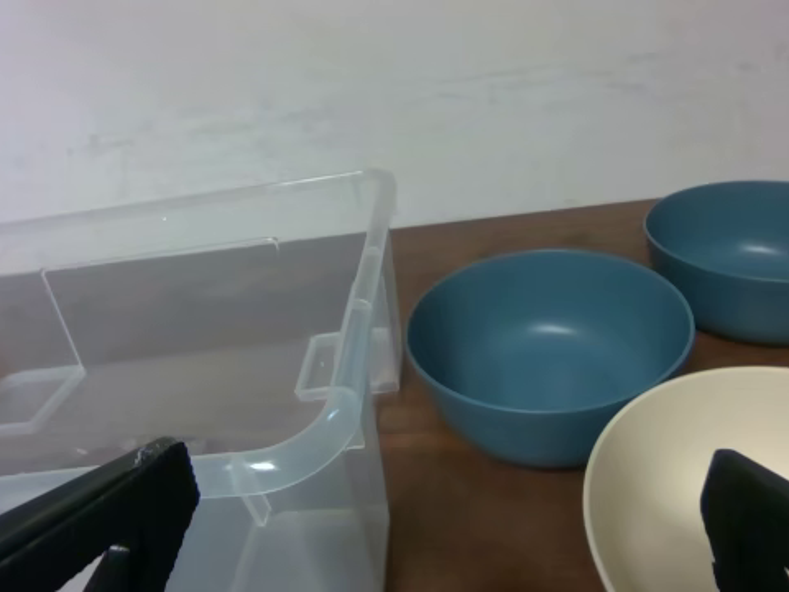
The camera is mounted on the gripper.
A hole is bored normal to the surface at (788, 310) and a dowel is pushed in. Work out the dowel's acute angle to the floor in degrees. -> about 9°
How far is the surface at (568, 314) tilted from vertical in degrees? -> about 25°
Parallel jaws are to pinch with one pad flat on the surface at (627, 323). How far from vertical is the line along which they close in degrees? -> about 71°
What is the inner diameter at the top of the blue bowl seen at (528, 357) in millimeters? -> about 157mm
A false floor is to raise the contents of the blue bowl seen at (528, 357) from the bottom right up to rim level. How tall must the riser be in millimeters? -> about 62mm
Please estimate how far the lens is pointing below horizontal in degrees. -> about 30°
